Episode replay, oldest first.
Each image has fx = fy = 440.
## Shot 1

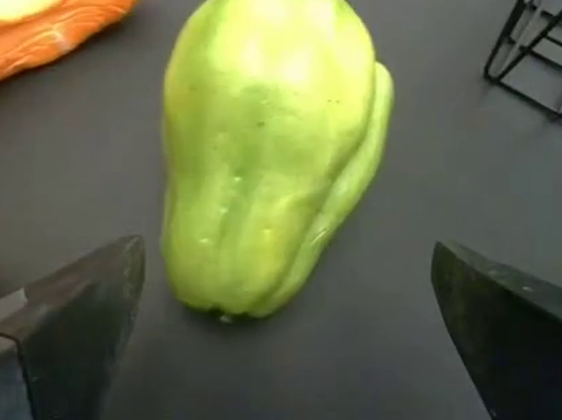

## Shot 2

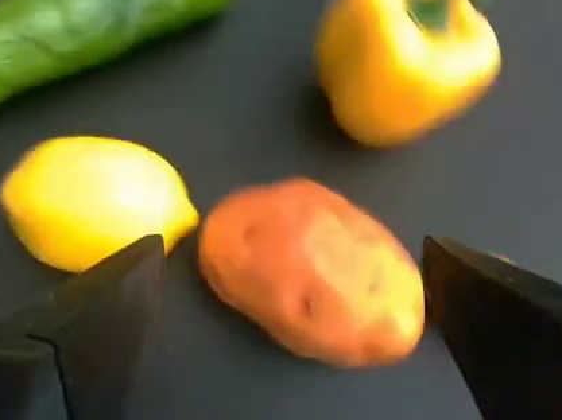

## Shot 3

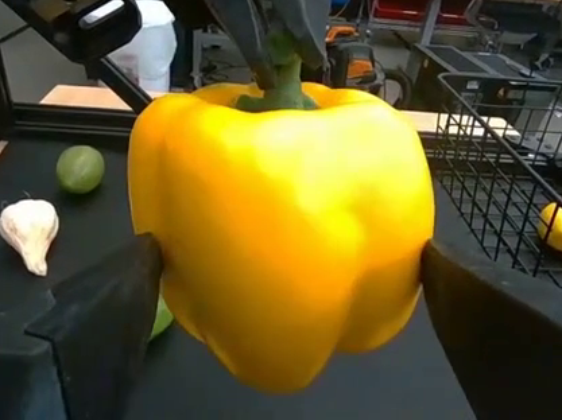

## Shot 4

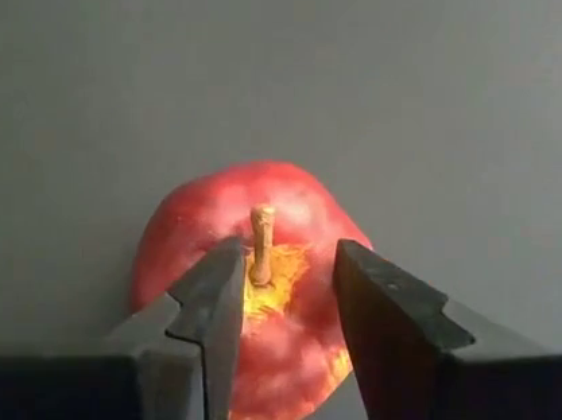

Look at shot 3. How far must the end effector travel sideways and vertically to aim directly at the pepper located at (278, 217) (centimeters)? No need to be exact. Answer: I'd say 1 cm left and 2 cm up.
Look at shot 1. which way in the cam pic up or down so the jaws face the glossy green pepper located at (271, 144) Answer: Shift up, then it points at the glossy green pepper located at (271, 144).
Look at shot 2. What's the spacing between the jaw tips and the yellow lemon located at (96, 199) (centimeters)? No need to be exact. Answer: 8 cm in a straight line.
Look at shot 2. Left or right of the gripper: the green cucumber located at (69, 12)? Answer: It's left for the green cucumber located at (69, 12).
